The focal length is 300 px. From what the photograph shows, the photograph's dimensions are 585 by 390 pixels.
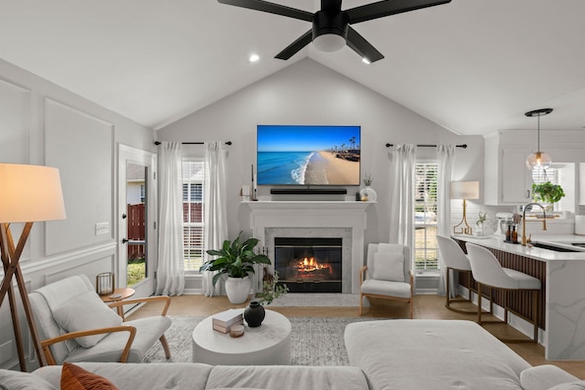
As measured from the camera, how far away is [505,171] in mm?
4199

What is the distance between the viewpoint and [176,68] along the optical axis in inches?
131

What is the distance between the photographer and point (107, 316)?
2.28 m

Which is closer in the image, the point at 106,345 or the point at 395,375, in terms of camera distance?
the point at 395,375

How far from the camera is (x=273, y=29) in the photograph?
342 cm

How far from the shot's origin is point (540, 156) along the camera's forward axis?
11.4 feet

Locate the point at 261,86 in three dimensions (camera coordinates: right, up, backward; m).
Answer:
(-0.46, 1.63, -4.58)

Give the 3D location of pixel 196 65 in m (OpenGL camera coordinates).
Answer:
(-1.07, 1.45, -3.46)

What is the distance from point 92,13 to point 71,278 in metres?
2.05

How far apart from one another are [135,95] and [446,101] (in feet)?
12.3

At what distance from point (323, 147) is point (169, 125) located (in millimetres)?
2305

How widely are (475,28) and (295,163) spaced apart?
2.61 metres

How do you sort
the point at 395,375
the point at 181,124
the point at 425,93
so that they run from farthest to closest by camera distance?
1. the point at 181,124
2. the point at 425,93
3. the point at 395,375

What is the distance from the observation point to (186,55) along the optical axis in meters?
3.19

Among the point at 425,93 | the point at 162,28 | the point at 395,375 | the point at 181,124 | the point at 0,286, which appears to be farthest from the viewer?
the point at 181,124

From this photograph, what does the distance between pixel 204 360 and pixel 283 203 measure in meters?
2.55

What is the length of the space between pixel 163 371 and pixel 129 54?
2.63 m

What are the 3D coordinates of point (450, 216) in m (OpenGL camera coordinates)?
(2.36, -0.32, -4.46)

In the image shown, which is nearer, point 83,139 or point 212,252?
point 83,139

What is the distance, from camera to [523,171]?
4188 millimetres

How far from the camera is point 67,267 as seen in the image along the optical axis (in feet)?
9.13

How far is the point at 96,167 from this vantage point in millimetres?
3199
